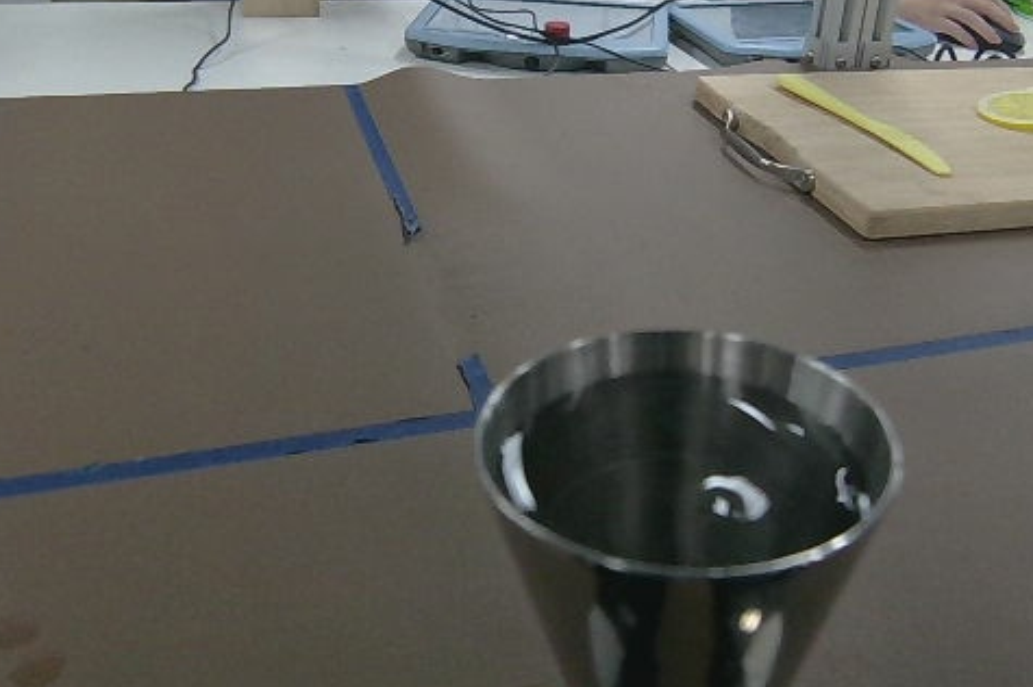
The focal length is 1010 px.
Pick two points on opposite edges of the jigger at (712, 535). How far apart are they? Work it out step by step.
Actual span ≈ 3.8 cm
Endpoints: (505, 535), (866, 535)
Span in pixels = 866 - 505 = 361 px
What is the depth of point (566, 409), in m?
0.131
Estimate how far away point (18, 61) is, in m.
1.030
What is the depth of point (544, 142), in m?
0.638
